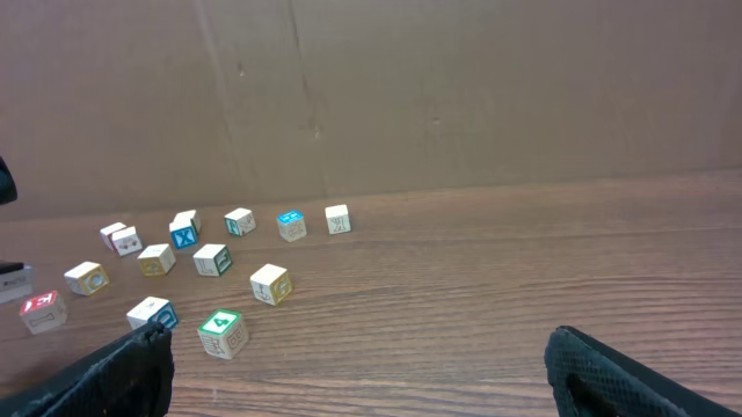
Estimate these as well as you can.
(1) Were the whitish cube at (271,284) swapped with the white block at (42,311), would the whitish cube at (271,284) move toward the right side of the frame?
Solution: no
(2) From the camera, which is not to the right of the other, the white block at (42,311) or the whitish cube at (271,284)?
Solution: the white block
